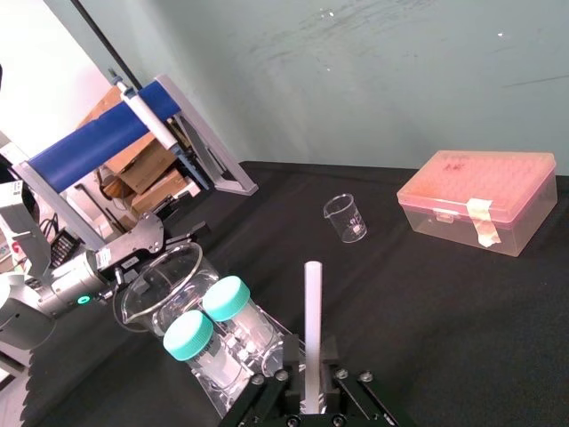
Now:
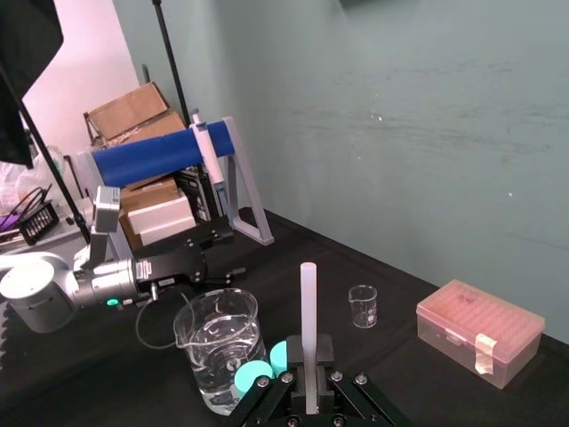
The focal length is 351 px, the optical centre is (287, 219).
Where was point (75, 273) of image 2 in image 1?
[28, 283]
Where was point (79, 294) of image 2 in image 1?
[43, 302]
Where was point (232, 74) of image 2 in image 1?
[181, 38]
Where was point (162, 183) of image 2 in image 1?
[166, 177]
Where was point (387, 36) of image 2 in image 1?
out of view
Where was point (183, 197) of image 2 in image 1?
[191, 183]
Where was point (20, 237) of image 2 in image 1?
hidden
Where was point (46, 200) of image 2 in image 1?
[60, 229]
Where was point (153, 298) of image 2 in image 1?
[118, 282]
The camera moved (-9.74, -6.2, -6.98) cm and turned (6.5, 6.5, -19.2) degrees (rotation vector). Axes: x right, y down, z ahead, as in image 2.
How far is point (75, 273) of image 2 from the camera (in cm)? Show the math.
Match in image 1: (28, 283)
Lens distortion: small
Without the rotation = (28, 283) rotated by (-6.5, -6.5, 19.2) degrees = (-58, 226)
Shift in x = -58 - 75 = -133 px
Pixels from centre = -58 - 287 = -345 px
Depth = (focal length * move right - pixels from centre * move ahead) / shift = (351 * (-9.74) - (-345) * (-6.98)) / (-133) = (-3418.74 - 2408.1) / (-133) = -5826.84 / (-133) = 43.8 cm
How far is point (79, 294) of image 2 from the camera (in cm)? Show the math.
Match in image 1: (43, 302)
Lens distortion: small
Without the rotation = (43, 302) rotated by (-6.5, -6.5, 19.2) degrees = (-50, 251)
Shift in x = -50 - 79 = -129 px
Pixels from centre = -50 - 287 = -337 px
Depth = (focal length * move right - pixels from centre * move ahead) / shift = (351 * (-9.74) - (-337) * (-6.98)) / (-129) = (-3418.74 - 2352.26) / (-129) = -5771 / (-129) = 44.7 cm
